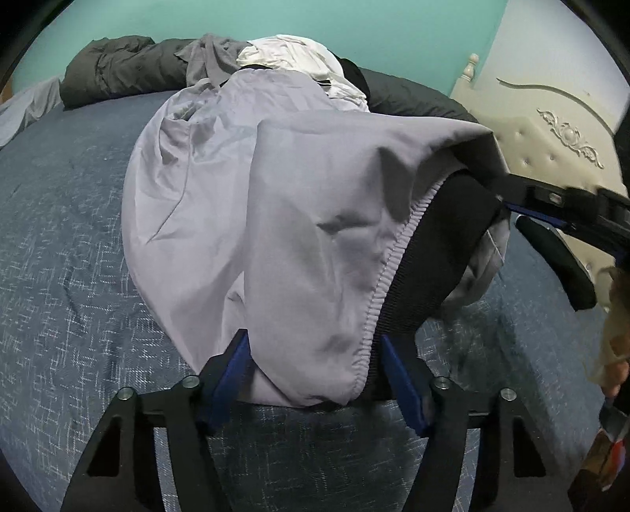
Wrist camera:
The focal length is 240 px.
How far back from the lens is point (288, 193)? Tell me briefly. Looks like 111 millimeters.
i need the depth for point (307, 305)
Tell me briefly. Maybe 107 millimeters.
Tell me if point (367, 226) is beyond 200 millimeters from the camera. no
How far away from the viewer does point (112, 295) sit? Tell me briefly. The depth is 135 millimeters.
